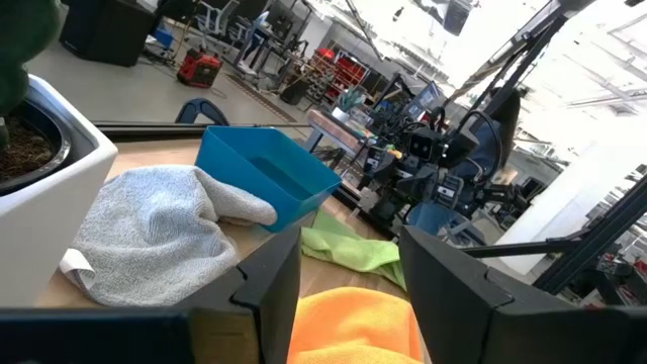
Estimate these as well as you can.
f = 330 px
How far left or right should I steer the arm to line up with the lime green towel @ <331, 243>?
0.3 centimetres left

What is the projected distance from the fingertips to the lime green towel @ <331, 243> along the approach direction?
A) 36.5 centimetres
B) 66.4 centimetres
A

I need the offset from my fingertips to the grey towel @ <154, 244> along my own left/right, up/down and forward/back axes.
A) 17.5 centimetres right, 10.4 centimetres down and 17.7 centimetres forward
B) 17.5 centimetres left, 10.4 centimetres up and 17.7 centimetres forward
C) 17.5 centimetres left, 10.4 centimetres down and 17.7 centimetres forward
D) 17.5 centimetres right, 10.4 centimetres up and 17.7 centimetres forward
C

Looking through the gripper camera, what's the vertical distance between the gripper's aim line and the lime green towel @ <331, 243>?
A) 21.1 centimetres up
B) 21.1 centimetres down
B

